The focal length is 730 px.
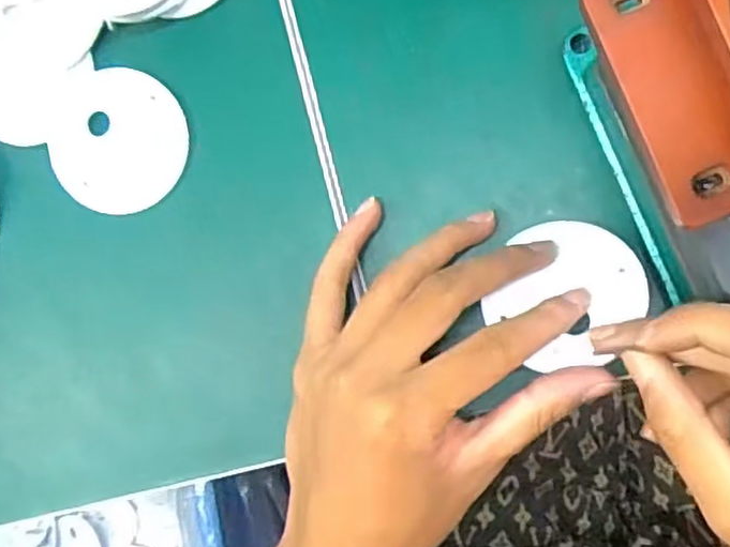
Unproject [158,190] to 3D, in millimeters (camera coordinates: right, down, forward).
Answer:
(-92, -37, 327)

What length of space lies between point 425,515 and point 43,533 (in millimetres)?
630

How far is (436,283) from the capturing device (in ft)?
0.882

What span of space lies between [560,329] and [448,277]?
0.148 ft

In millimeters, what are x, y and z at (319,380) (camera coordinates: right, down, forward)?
(-17, 40, 275)

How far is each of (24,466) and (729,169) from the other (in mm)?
323

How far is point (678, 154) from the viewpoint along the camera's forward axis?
0.226 m

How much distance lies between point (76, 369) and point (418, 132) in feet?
0.614

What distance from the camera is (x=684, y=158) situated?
22.6 cm

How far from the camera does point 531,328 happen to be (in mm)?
259

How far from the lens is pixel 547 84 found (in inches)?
12.03

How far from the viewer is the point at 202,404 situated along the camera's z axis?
1.085ft

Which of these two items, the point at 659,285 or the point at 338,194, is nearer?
the point at 659,285

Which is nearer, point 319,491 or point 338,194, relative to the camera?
point 319,491

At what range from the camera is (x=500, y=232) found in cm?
30.4

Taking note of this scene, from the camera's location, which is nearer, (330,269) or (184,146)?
(330,269)

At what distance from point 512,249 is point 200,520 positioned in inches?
12.86

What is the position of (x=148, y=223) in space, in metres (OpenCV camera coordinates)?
(-0.096, -0.023, 0.328)

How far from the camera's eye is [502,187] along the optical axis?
0.308 meters

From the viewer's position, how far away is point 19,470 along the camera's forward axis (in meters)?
0.345

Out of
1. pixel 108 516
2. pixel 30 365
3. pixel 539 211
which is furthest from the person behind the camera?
pixel 108 516

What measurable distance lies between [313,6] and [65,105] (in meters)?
0.119

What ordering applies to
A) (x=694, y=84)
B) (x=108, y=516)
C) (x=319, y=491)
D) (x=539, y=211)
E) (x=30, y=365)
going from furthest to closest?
1. (x=108, y=516)
2. (x=30, y=365)
3. (x=539, y=211)
4. (x=319, y=491)
5. (x=694, y=84)
